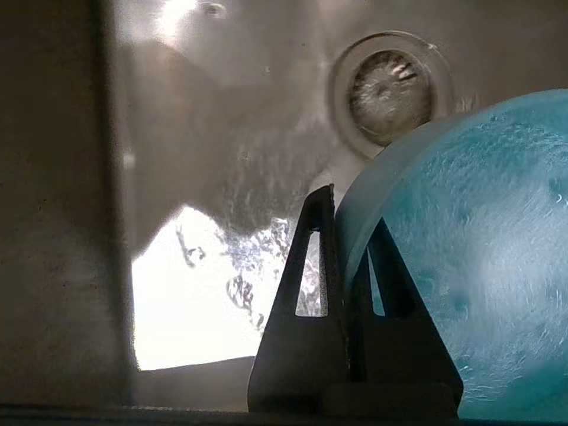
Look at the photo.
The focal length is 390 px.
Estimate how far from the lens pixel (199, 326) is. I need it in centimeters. 29.9 cm
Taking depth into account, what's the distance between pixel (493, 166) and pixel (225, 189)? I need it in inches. 7.9 in
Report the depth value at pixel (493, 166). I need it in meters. 0.128 m
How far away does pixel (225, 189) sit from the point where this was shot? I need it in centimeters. 29.4 cm
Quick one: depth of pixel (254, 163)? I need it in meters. 0.296 m
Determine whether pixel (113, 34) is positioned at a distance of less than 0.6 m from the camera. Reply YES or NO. YES
